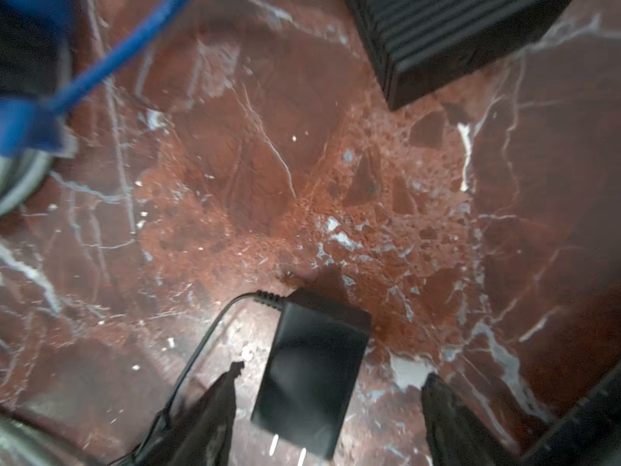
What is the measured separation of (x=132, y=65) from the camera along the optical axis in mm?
148

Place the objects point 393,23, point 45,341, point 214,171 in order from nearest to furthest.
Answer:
point 393,23, point 214,171, point 45,341

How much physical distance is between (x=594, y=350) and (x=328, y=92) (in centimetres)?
15.0

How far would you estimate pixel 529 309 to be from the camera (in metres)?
0.102

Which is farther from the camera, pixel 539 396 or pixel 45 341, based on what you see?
pixel 45 341

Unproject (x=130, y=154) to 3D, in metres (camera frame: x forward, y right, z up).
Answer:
(0.148, -0.096, 0.039)

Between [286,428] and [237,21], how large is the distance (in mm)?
174

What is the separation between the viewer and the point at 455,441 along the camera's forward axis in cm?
6.6

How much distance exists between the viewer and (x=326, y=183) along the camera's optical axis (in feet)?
0.403

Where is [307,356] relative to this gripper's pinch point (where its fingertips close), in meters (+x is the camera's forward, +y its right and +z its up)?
(0.005, -0.006, 0.008)

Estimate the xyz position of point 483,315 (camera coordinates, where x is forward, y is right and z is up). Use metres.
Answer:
(0.106, 0.073, -0.033)

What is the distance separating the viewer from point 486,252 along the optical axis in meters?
0.106

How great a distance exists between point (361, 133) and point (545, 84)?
0.076 metres

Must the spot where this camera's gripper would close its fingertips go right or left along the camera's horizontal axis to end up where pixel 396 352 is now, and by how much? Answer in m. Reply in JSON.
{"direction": "right", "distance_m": 0.033}

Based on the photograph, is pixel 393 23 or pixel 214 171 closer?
pixel 393 23

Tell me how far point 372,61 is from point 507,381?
141mm

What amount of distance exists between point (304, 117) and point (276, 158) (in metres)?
0.022

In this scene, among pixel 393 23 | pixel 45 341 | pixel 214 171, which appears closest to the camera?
pixel 393 23

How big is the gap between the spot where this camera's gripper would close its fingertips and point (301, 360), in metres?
0.011

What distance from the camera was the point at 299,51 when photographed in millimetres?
126

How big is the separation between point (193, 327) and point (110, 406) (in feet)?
0.220

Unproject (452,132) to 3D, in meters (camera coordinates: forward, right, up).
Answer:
(0.110, 0.062, 0.041)

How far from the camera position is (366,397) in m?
0.118

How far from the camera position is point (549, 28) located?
0.319 ft

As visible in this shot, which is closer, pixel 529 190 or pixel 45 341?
pixel 529 190

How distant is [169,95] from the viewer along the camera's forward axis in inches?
5.62

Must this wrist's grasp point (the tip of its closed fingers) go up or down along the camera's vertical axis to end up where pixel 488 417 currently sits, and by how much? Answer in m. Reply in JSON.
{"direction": "down", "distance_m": 0.022}
